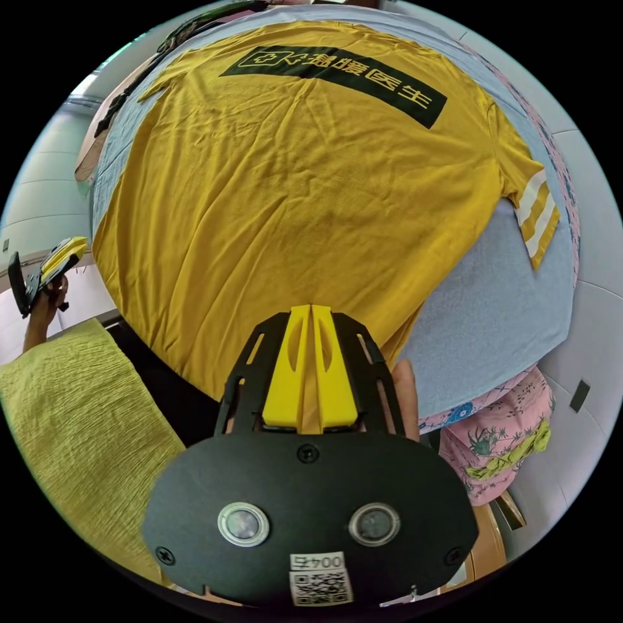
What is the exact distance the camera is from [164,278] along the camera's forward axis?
7.65 inches

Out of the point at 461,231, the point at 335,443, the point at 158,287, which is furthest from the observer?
the point at 158,287

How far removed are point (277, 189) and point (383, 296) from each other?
16.1 cm

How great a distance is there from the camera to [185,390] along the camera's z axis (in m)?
0.23

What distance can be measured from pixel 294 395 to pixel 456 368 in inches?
10.46

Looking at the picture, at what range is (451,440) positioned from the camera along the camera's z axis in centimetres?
74.2

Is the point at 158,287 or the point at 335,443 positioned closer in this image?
the point at 335,443

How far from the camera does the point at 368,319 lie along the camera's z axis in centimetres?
19.4

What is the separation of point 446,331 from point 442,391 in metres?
0.10

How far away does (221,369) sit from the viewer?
0.744 ft

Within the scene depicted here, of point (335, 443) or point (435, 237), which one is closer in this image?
point (335, 443)

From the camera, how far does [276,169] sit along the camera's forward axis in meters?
0.15

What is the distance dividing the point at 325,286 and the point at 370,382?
0.13 meters

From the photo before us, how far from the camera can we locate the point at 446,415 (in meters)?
0.24

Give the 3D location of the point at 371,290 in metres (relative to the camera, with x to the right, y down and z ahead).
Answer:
(0.062, -0.026, 0.185)

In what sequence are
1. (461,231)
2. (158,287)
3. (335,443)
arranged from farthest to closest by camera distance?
(158,287) → (461,231) → (335,443)

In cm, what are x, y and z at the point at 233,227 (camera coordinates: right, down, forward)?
(-8.7, -9.6, 17.5)

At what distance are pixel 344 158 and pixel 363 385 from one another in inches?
8.23

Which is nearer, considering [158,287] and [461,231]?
[461,231]

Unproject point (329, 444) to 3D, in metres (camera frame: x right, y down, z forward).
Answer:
(0.005, 0.039, 0.047)

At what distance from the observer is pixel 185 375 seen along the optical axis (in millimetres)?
238

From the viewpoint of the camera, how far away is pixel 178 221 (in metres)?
0.17

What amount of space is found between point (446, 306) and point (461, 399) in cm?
17.9
